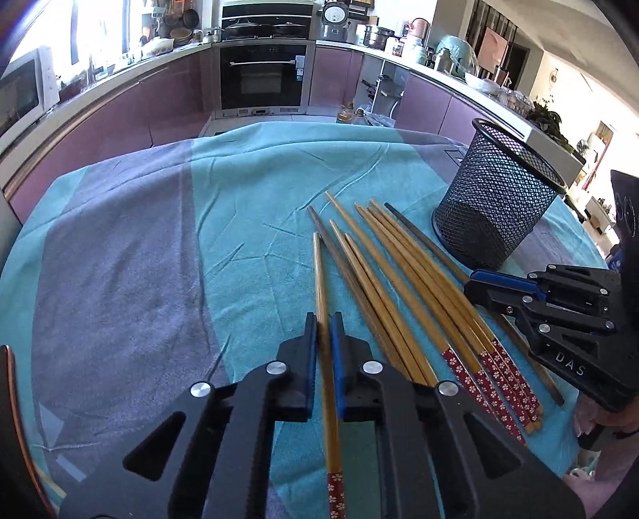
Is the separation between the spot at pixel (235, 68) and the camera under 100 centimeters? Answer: no
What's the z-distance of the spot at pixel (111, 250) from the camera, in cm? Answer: I'd say 12.5 centimeters.
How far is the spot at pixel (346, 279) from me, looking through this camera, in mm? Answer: Around 142 millimeters.
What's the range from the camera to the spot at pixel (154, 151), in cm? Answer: Somewhere near 21.2 centimeters.
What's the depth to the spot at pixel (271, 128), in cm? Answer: Somewhere near 23.9 centimeters.
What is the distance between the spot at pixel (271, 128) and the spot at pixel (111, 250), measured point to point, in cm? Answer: Estimated: 20.0 centimeters.
